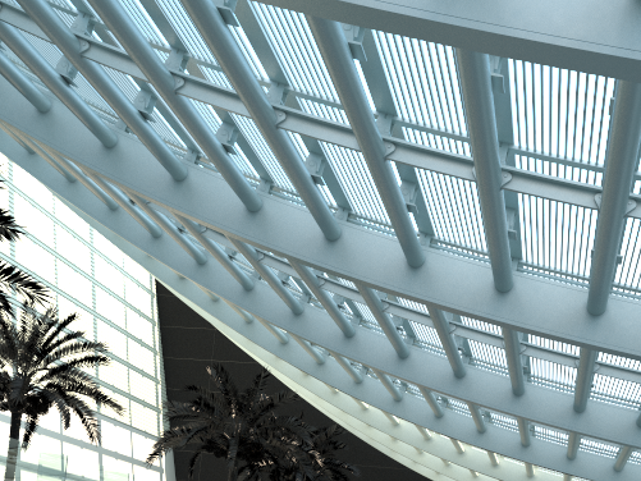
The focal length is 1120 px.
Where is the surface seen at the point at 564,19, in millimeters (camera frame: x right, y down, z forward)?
(1174, -1020, 5908)

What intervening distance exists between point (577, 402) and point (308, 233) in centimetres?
610

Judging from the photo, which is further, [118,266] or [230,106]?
[118,266]

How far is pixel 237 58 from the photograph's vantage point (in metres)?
8.58

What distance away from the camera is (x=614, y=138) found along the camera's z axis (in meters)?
7.49

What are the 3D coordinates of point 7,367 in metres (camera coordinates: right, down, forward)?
(-8.79, 3.45, 31.16)

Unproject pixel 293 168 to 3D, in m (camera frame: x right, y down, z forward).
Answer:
(-0.25, -0.62, 10.46)

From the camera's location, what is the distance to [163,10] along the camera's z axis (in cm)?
927

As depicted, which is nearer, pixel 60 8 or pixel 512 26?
pixel 512 26

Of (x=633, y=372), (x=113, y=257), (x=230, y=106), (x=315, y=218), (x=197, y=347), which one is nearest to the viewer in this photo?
(x=230, y=106)

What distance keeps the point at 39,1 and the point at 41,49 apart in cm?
299

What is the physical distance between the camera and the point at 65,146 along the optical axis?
13.4 m

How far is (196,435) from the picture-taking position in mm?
31070

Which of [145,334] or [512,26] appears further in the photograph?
[145,334]

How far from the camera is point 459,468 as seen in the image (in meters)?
35.3

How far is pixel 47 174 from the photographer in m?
20.3

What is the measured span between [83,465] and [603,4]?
49.0ft

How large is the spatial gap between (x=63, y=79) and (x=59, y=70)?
0.11 meters

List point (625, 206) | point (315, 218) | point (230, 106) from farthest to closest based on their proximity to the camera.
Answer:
point (315, 218)
point (230, 106)
point (625, 206)

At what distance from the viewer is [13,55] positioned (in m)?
13.7

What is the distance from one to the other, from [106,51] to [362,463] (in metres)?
34.0

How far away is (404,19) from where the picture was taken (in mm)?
6139

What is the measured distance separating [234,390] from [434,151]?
23.0 m
